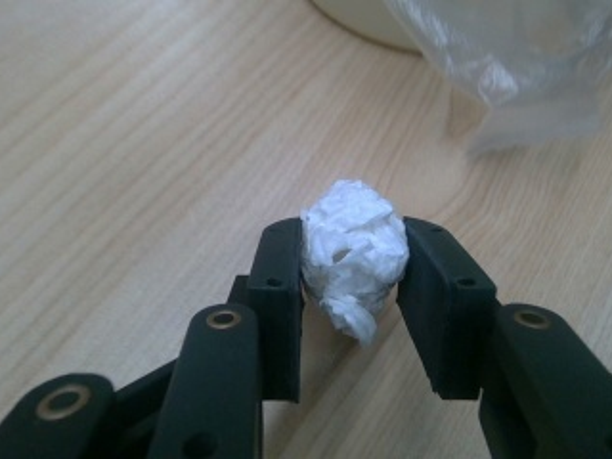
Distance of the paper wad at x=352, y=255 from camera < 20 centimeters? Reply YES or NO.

YES

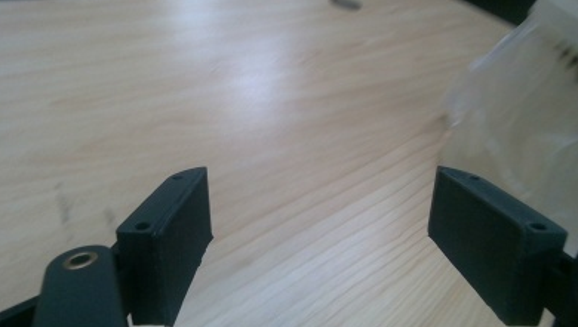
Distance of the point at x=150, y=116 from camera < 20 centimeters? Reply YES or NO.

NO

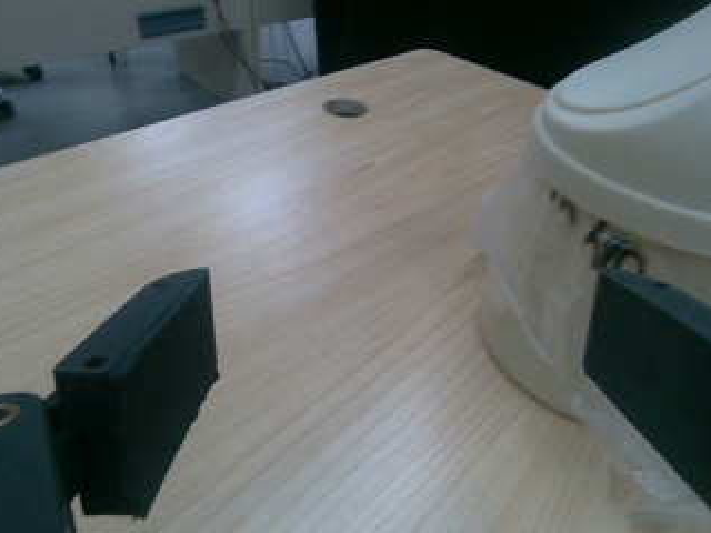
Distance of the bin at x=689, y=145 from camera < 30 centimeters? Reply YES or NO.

YES

